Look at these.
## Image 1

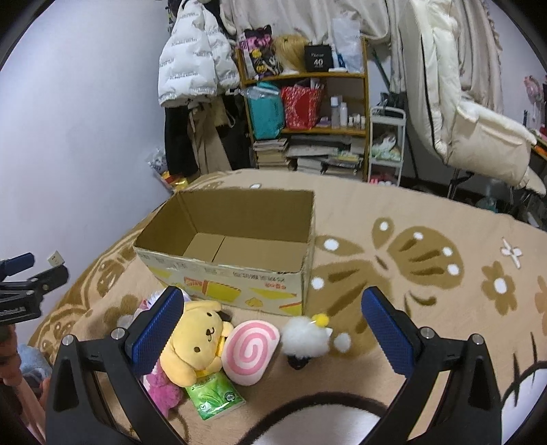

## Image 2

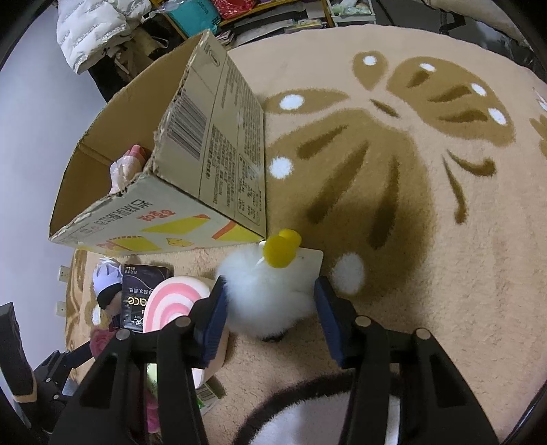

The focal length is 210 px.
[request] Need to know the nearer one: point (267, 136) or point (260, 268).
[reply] Point (260, 268).
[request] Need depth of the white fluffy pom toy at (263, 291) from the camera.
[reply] 0.099 m.
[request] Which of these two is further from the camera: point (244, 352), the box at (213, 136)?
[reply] Point (244, 352).
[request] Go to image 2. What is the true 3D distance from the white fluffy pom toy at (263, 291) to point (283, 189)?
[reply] 0.092 m.
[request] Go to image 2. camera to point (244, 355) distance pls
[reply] 0.136 m.
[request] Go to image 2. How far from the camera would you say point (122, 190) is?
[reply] 0.070 m.
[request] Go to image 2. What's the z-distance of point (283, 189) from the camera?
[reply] 0.167 m.
